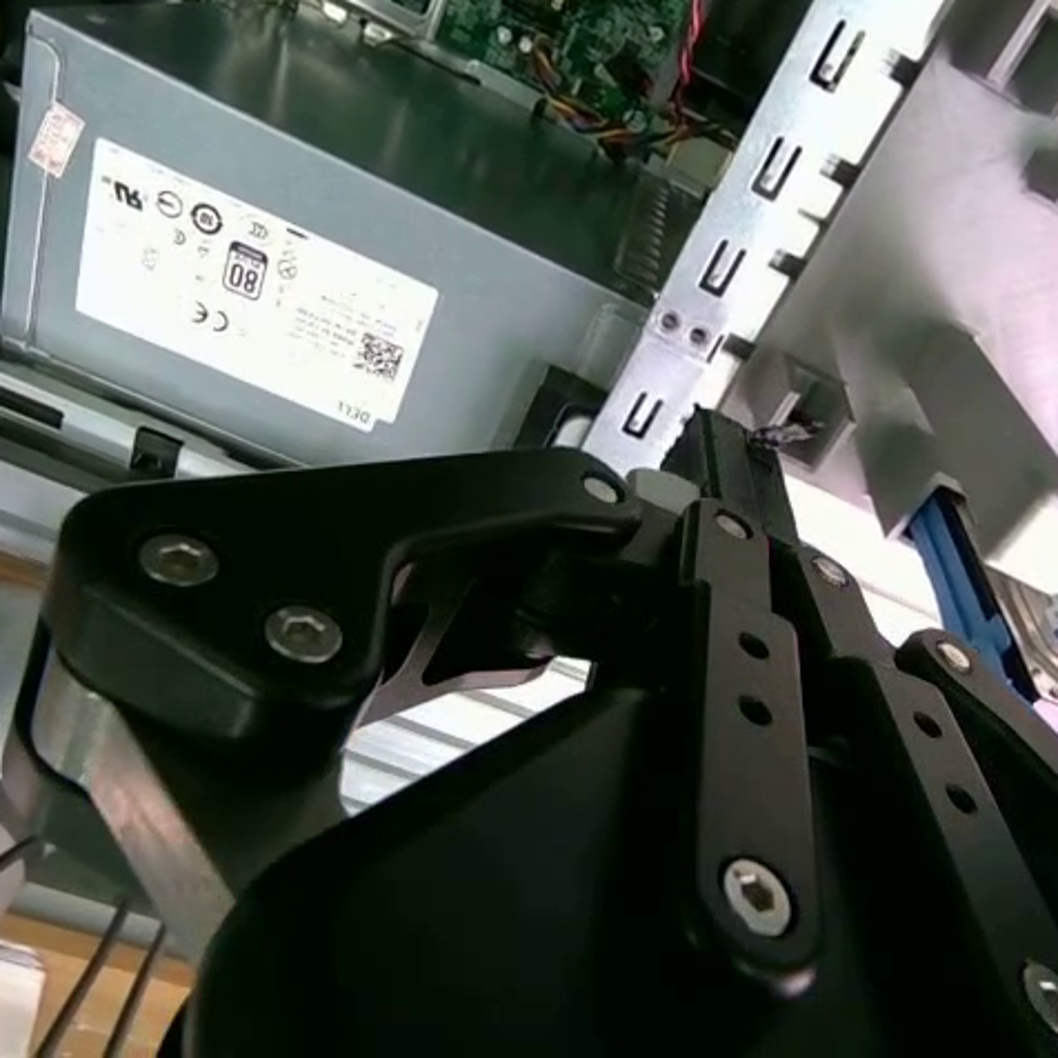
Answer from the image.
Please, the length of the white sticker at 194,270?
Based on the photo, the length of the white sticker at 194,270 is estimated at 7.6 centimeters.
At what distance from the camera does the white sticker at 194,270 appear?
The camera sees the white sticker at 194,270 at a depth of 19.9 centimeters.
